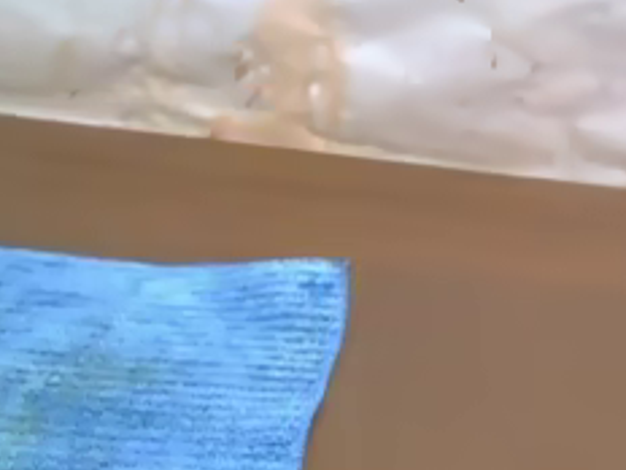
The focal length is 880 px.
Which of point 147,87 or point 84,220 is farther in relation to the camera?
point 147,87

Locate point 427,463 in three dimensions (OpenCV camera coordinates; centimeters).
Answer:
(4.8, 9.5, 36.1)

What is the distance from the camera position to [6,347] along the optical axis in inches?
17.04

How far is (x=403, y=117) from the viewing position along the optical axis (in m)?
0.624

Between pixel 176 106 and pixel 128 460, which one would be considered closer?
pixel 128 460

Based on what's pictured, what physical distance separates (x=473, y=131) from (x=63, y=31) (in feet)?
0.947

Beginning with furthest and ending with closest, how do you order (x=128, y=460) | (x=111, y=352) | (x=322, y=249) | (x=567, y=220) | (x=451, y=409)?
1. (x=567, y=220)
2. (x=322, y=249)
3. (x=111, y=352)
4. (x=451, y=409)
5. (x=128, y=460)

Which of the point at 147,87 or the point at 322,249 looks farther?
the point at 147,87

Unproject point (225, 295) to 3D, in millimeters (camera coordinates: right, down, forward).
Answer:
(-42, 31, 467)

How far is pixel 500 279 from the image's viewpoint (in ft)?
1.616

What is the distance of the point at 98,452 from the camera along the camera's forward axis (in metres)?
0.368

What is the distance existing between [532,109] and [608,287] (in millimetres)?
165

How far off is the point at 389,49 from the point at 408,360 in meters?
0.261

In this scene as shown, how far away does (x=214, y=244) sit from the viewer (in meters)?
0.523

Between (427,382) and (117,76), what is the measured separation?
1.186 ft

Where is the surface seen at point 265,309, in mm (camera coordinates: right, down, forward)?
(-21, 37, 455)

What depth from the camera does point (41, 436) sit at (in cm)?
37.8

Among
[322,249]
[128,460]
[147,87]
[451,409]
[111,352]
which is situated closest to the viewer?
[128,460]

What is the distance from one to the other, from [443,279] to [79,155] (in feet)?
0.885

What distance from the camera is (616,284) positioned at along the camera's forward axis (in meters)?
0.487

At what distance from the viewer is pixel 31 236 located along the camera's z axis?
1.735 ft

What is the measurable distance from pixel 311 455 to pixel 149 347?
0.343ft

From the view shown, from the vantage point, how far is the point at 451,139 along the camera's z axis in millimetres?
622
